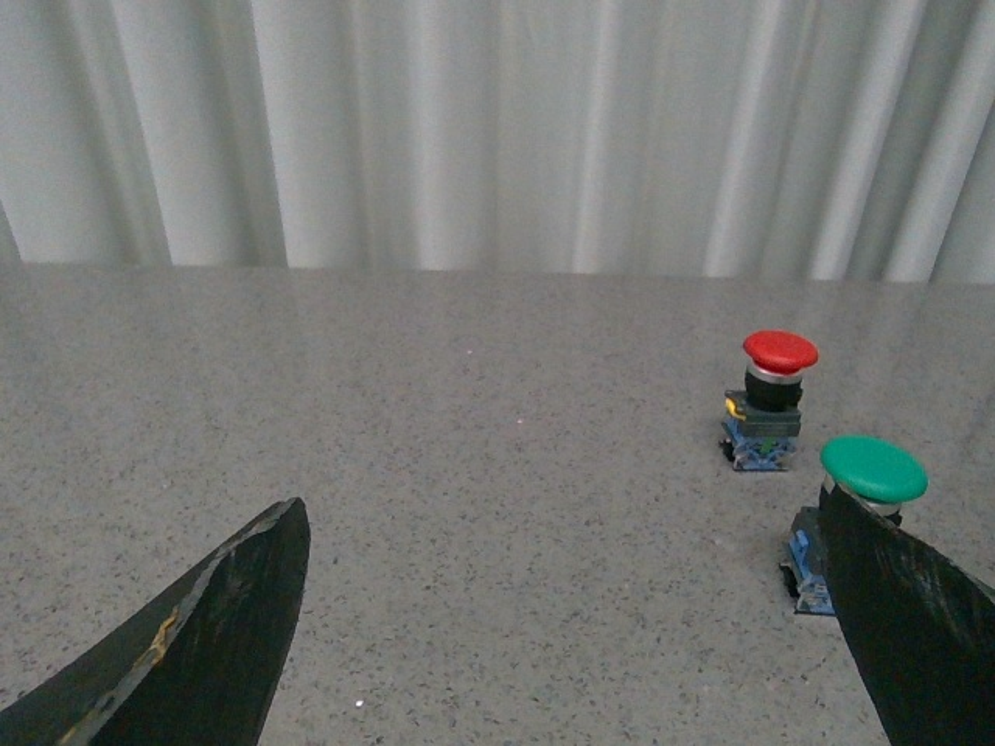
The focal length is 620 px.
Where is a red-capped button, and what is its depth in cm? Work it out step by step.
Position in the image: (778, 352)
Edge pixels: (745, 353), (818, 353)
Size in the image = 818 - 745 = 73 px
Actual size ~ 3.7 cm
Distance from the camera = focal length * actual size / size in the image = 620 * 3.7 / 73 = 31.4 cm
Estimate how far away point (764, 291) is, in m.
0.623
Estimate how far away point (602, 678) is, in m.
0.246
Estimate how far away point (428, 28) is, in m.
0.559
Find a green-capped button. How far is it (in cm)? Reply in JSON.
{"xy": [871, 468], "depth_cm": 24.3}
